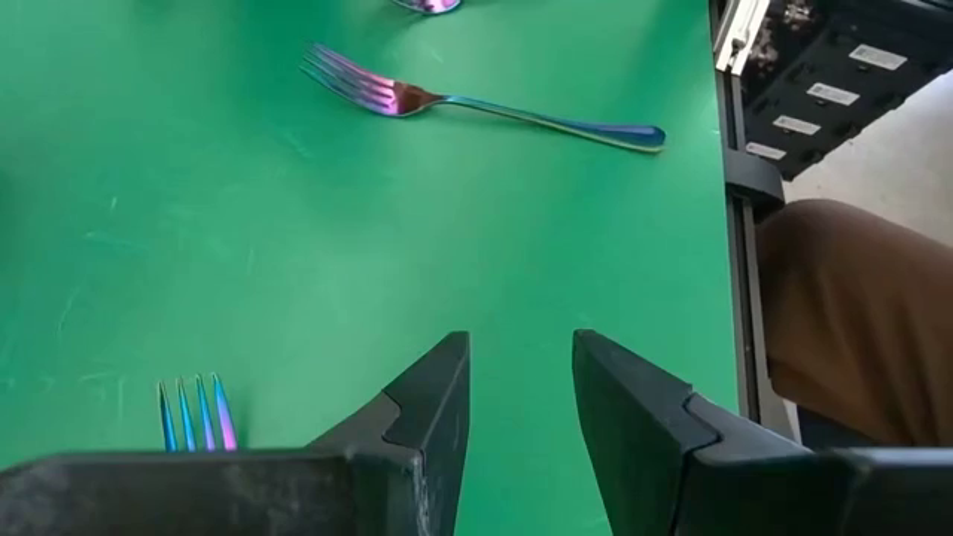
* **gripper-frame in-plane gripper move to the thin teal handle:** 3.1 inches to the right; 1.4 inches up
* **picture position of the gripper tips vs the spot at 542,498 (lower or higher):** higher
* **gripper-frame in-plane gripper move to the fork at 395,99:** 2.3 inches to the left; 2.2 inches up
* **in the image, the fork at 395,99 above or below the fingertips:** above
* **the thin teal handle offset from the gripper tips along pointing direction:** 7.8 inches
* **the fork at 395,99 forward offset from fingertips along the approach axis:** 7.1 inches
